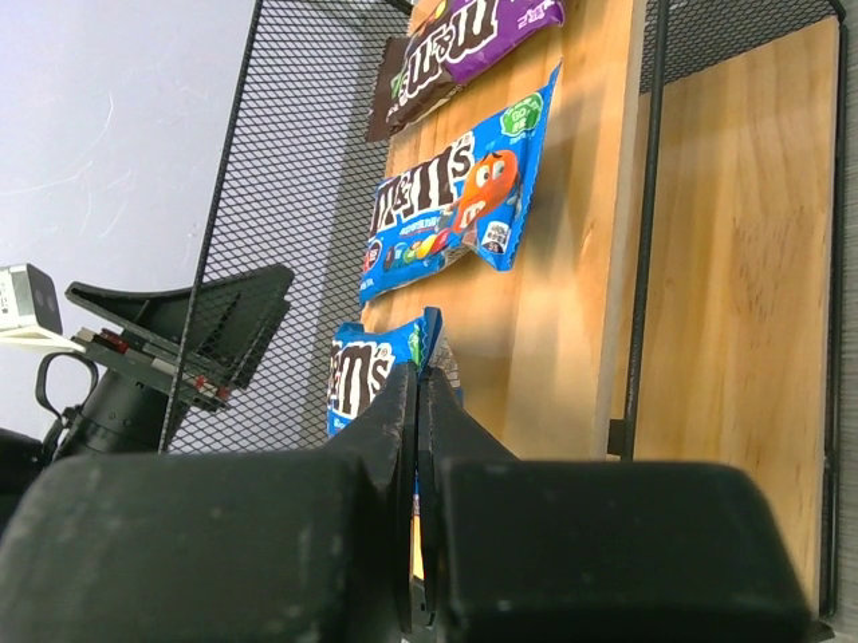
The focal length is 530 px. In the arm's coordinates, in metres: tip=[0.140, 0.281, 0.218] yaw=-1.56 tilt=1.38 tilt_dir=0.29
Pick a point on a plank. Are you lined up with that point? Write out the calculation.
Plank: pixel (531, 328)
Where the gripper would land, going straight down: (517, 400)
Offset right in the picture ≈ 0.008 m
Offset up in the picture ≈ 0.023 m
Picture right, in the arm's axes = (cos(yaw), sin(yaw)) = (cos(-1.56), sin(-1.56)) = (0.011, -1.000)
Picture up, in the arm's axes = (-sin(yaw), cos(yaw)) = (1.000, 0.011)
Move = offset right · picture right + offset up · picture up = 0.008 · (0.011, -1.000) + 0.023 · (1.000, 0.011) = (0.023, -0.008) m
Target = tip + move = (0.140, 0.281) + (0.023, -0.008) = (0.163, 0.273) m
Distance to move = √(0.023² + (-0.008)²) = 0.024 m
Lined up (within 0.02 m)? 0.024 ≥ 0.02, so no
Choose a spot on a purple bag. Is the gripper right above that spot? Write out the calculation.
Purple bag: pixel (469, 34)
Where the gripper would land, going straight down: (517, 400)
Offset right in the picture ≈ 0.008 m (measured in the arm's xy plane; from this camera angle, the point appears left of the landing spot)
Offset up in the picture ≈ 0.139 m
Picture right, in the arm's axes = (cos(yaw), sin(yaw)) = (cos(-1.56), sin(-1.56)) = (0.011, -1.000)
Picture up, in the arm's axes = (-sin(yaw), cos(yaw)) = (1.000, 0.011)
Move = offset right · picture right + offset up · picture up = 0.008 · (0.011, -1.000) + 0.139 · (1.000, 0.011) = (0.139, -0.006) m
Target = tip + move = (0.140, 0.281) + (0.139, -0.006) = (0.279, 0.275) m
Distance to move = √(0.139² + (-0.006)²) = 0.139 m
Lined up (within 0.02 m)? 0.139 ≥ 0.02, so no
